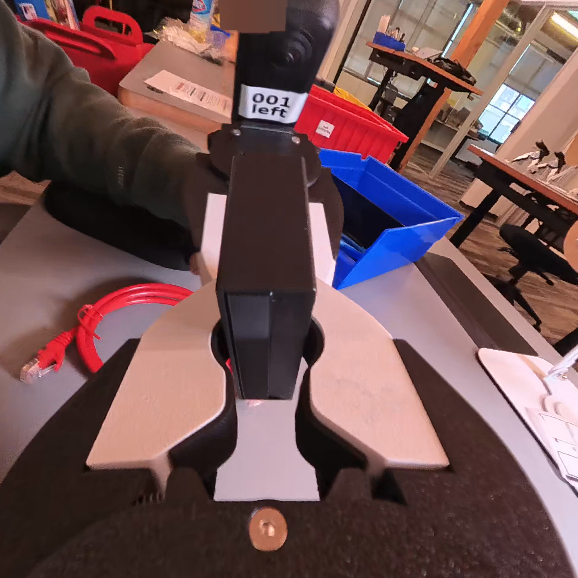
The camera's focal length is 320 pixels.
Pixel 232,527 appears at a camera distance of 0.048 m.
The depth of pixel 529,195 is 1.887 m.
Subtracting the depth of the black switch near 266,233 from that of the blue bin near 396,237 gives 0.315 m.
